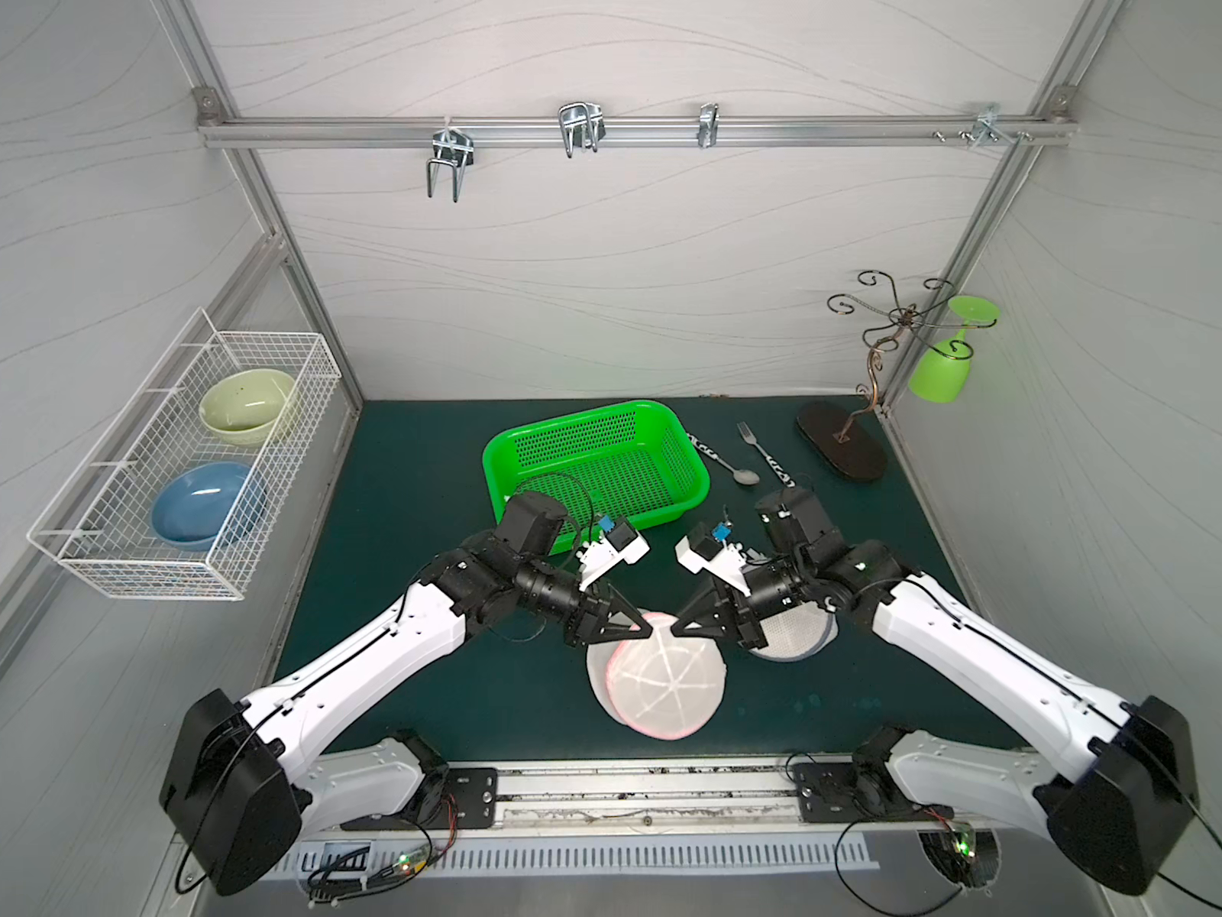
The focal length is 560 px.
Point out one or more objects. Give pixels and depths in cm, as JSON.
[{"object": "blue ceramic bowl", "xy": [192, 507], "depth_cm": 66.3}]
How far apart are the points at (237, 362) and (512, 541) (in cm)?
52.9
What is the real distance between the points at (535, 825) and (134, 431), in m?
0.694
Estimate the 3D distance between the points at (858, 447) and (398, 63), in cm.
103.6
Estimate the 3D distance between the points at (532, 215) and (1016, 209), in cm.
80.0
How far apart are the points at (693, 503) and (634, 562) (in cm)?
34.1
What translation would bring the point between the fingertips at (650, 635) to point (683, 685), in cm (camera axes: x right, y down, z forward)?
4.2, 6.4, 1.0
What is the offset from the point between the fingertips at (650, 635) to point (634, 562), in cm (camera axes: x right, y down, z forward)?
-2.1, -9.3, -2.9
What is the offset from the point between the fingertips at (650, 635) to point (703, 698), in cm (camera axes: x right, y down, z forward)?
6.7, 8.3, 1.7
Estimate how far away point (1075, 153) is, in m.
0.801
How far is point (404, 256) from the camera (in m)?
1.005
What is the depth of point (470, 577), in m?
0.561
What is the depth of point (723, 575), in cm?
62.6
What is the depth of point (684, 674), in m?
0.676
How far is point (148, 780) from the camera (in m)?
0.684
